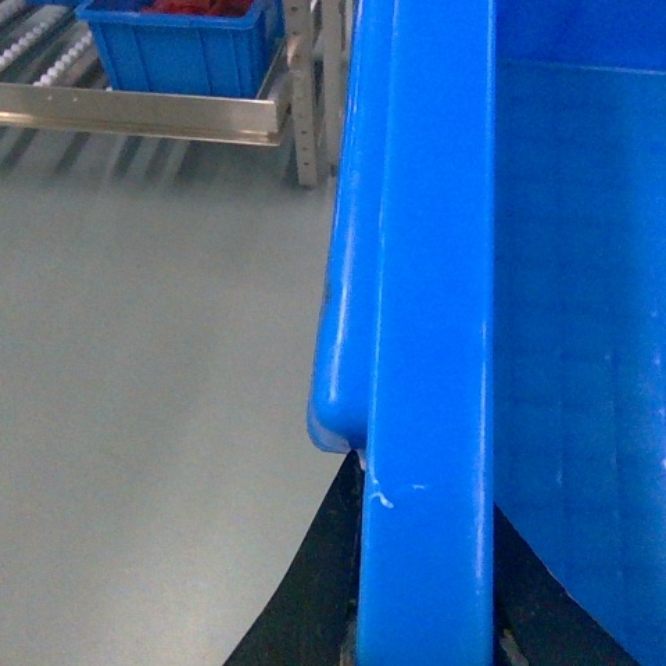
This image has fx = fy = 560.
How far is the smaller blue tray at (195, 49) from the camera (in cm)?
114.8
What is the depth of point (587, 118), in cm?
26.8
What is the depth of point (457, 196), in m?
0.073
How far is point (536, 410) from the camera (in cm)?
22.8
